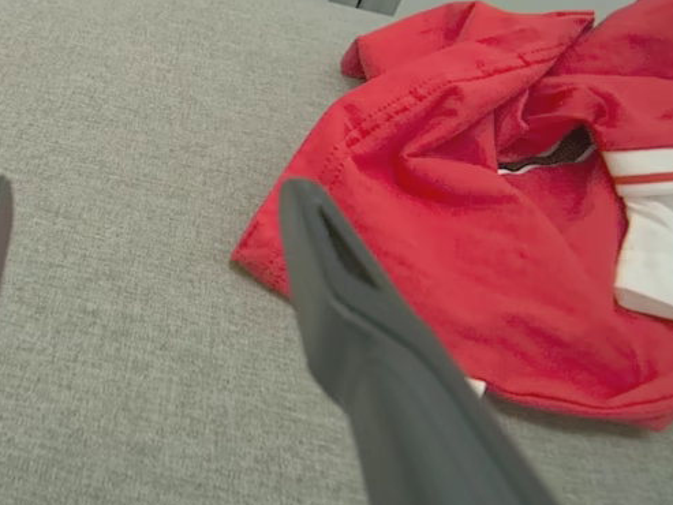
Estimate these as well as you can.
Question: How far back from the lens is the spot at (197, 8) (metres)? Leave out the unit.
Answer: 0.355

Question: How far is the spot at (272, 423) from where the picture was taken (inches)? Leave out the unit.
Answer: 7.7

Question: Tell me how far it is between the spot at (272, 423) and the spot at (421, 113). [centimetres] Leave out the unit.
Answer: 12.6

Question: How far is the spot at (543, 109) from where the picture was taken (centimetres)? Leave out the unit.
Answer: 29.5

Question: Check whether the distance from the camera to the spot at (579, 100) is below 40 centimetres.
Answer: Yes

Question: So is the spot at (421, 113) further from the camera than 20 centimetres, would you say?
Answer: Yes

